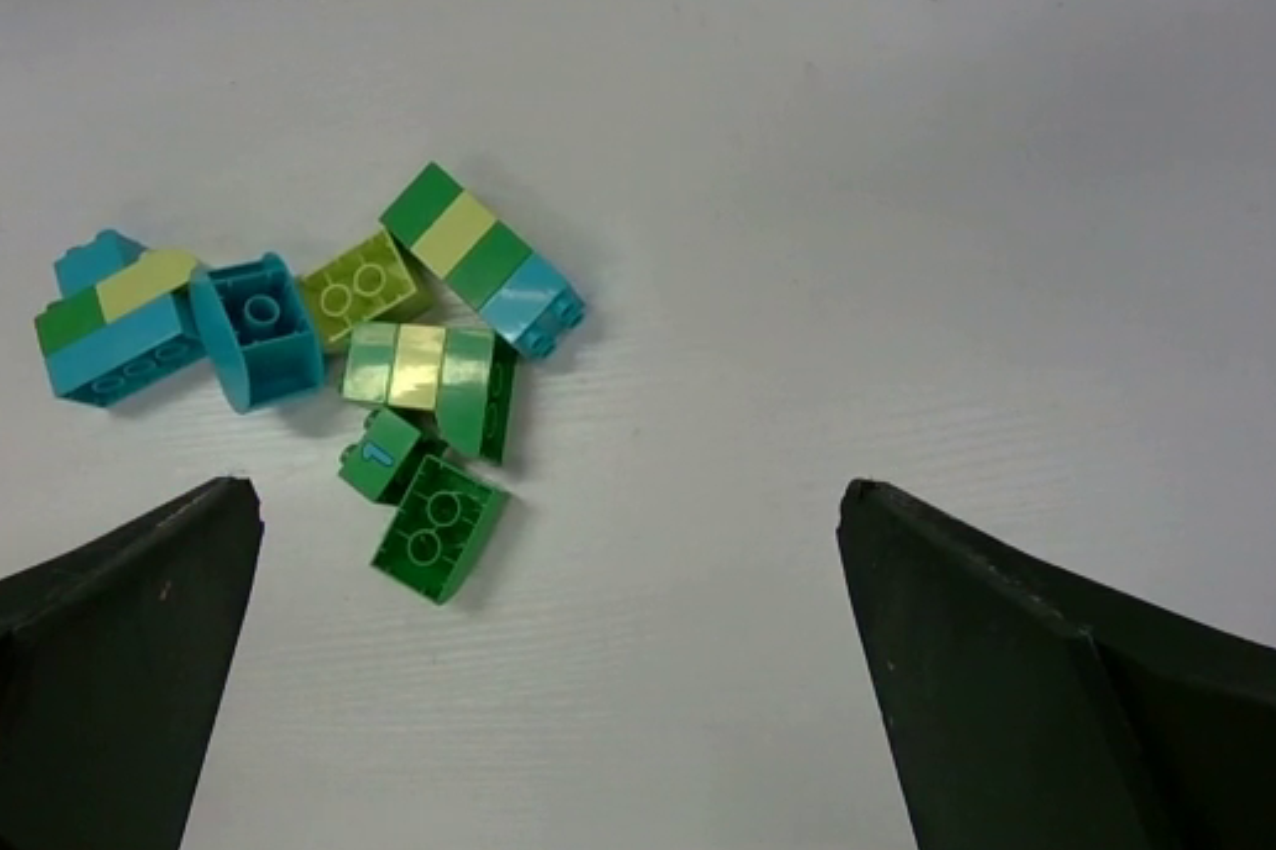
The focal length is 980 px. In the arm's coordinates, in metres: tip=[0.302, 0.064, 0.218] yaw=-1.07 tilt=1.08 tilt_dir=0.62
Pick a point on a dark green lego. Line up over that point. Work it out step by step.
Dark green lego: pixel (448, 510)
Where the gripper would land: (686, 542)
Offset right in the picture ≈ -0.086 m
Offset up in the picture ≈ 0.013 m
Picture right, in the arm's axes = (cos(yaw), sin(yaw)) = (cos(-1.07), sin(-1.07)) = (0.480, -0.877)
Picture up, in the arm's axes = (-sin(yaw), cos(yaw)) = (0.877, 0.480)
Move = offset right × picture right + offset up × picture up = -0.086 × (0.480, -0.877) + 0.013 × (0.877, 0.480) = (-0.030, 0.082) m
Goal = tip + move = (0.302, 0.064) + (-0.030, 0.082) = (0.272, 0.146) m
Distance to move = √((-0.030)² + 0.082²) = 0.087 m
Already lined up (within 0.02 m)? 0.087 ≥ 0.02, so no
